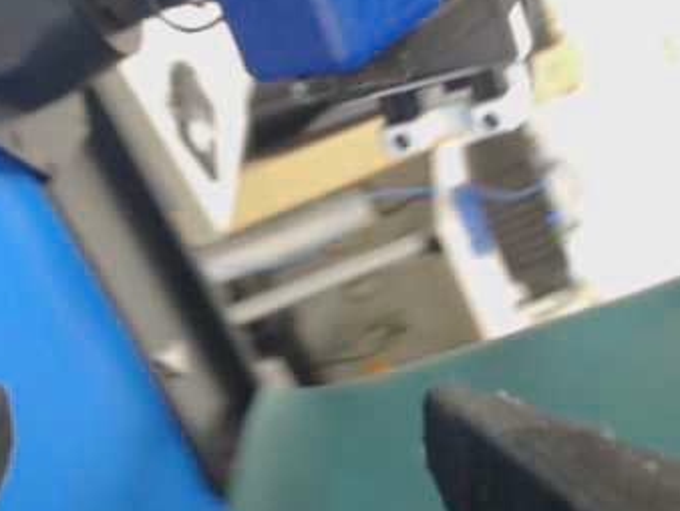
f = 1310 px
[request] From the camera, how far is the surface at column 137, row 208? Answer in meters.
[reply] 0.907
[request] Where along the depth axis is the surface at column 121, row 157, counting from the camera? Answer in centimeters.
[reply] 90.1
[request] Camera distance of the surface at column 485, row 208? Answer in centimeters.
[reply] 234.0
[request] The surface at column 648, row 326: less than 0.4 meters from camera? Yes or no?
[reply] No
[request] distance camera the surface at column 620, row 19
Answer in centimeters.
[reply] 270.8
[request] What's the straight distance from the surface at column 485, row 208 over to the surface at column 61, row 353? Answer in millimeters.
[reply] 1669
